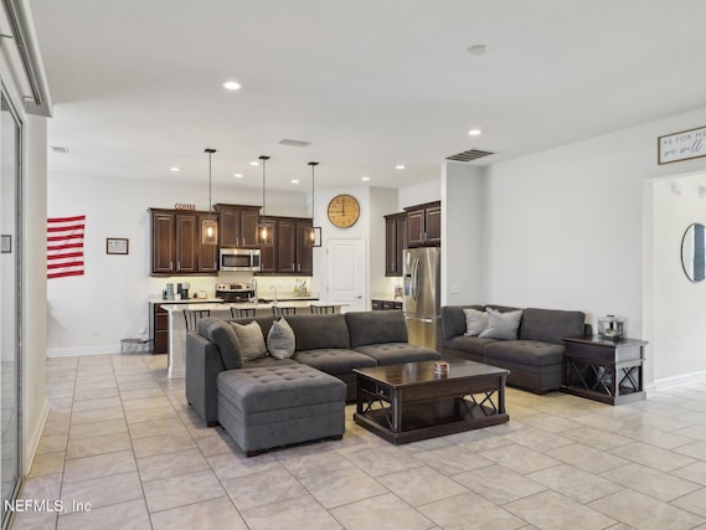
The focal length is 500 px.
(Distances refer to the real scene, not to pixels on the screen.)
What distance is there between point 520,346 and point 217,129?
414 cm

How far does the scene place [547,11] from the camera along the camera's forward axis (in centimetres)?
300

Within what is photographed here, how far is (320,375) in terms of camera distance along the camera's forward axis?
13.2ft

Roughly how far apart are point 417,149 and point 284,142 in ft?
5.51

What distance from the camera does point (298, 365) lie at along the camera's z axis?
177 inches

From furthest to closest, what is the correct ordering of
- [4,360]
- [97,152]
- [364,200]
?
[364,200]
[97,152]
[4,360]

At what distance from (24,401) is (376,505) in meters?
2.39

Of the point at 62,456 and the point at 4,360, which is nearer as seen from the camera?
the point at 4,360

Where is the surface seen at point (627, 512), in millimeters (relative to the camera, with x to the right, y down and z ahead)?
(1537, 1384, 2805)

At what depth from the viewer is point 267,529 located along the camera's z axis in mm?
2600

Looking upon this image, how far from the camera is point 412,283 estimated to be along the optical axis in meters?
7.78

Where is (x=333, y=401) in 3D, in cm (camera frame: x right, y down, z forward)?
(-15, 105, 385)

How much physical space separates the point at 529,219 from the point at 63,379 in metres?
6.24

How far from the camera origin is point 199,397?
14.5 feet

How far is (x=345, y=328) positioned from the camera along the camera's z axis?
5636mm

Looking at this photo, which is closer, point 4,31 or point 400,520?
point 4,31

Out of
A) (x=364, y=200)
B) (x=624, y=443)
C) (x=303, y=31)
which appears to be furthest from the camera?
(x=364, y=200)

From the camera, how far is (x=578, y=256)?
5.99m

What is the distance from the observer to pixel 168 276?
8395 millimetres

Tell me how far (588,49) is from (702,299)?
13.4ft

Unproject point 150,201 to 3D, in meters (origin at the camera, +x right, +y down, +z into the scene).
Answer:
(-3.45, -1.08, 8.50)

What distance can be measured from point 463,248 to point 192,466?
490cm

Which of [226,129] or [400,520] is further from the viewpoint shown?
[226,129]
